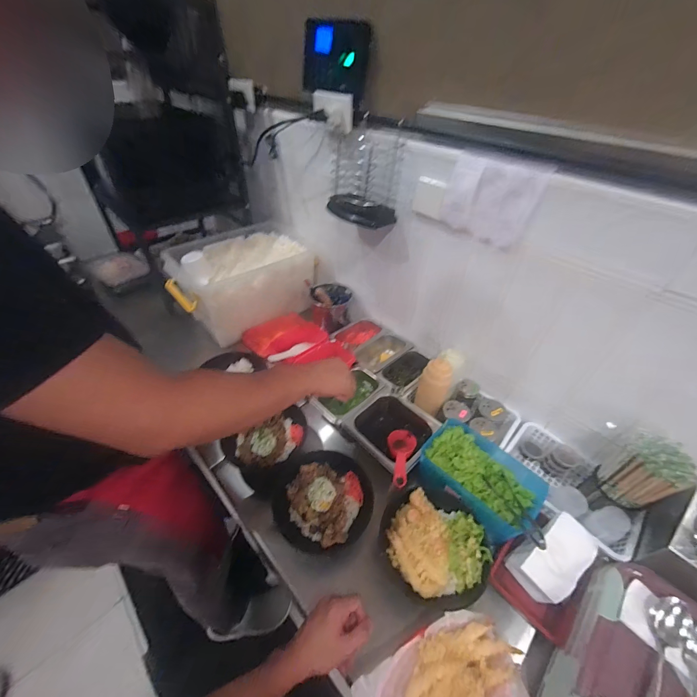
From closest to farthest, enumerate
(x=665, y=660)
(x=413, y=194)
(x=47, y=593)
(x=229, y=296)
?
(x=665, y=660), (x=413, y=194), (x=229, y=296), (x=47, y=593)

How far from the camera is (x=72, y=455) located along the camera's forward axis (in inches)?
18.76

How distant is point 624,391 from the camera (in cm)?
57.9

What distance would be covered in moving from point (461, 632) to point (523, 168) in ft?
2.465

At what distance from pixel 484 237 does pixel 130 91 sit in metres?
1.264

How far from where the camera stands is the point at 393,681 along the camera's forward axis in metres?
0.445

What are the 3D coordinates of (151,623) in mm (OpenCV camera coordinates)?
(-696, 972, 1106)

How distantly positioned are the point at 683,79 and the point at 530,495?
67.0 cm

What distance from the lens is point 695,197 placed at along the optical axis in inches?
16.20

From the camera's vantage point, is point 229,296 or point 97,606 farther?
point 97,606

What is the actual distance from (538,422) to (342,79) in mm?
894

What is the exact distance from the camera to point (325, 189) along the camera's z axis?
86.9 centimetres

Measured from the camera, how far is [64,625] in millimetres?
1039

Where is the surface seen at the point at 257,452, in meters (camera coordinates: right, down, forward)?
(-0.191, 0.219, 0.657)

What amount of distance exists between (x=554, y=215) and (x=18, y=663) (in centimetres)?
189.6

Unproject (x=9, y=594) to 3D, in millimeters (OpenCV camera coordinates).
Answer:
(-1154, 839, 1067)

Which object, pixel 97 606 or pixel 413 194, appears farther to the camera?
pixel 97 606

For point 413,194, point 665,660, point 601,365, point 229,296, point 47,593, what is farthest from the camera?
point 47,593

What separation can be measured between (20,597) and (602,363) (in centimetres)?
183.7

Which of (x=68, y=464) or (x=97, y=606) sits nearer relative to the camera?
(x=68, y=464)

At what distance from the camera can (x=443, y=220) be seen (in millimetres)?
678

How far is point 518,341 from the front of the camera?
0.684 meters

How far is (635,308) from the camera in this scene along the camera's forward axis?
507mm
